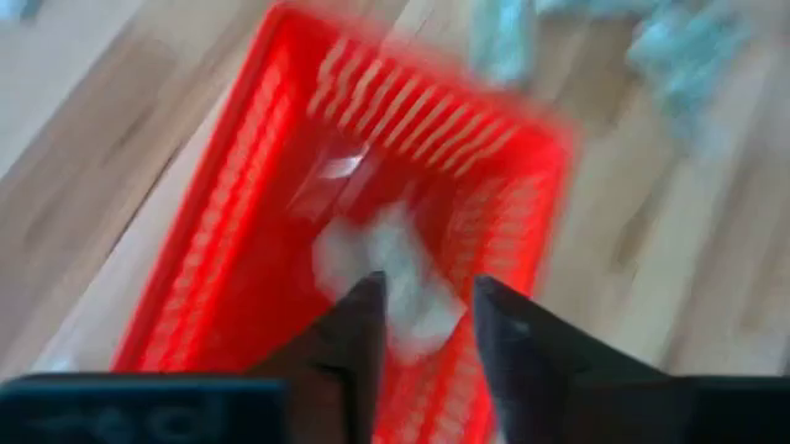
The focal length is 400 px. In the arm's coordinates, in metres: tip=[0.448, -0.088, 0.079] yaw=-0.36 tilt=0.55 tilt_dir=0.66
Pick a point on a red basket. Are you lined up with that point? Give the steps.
Red basket: at (467, 158)
Going straight down, the gripper lands at: (370, 286)
Gap right in the picture ≈ 0.039 m
Gap up in the picture ≈ 0.056 m
Picture right, in the arm's axes = (cos(yaw), sin(yaw)) = (cos(-0.36), sin(-0.36)) = (0.936, -0.352)
Picture up, in the arm's axes = (-sin(yaw), cos(yaw)) = (0.352, 0.936)
Move = gap right · picture right + gap up · picture up = 0.039 · (0.936, -0.352) + 0.056 · (0.352, 0.936) = (0.056, 0.039) m
New position = tip + move = (0.448, -0.088) + (0.056, 0.039) = (0.504, -0.049) m
Length of the move = √(0.056² + 0.039²) = 0.068 m
Lined up (within 0.02 m)? 0.068 ≥ 0.02, so no
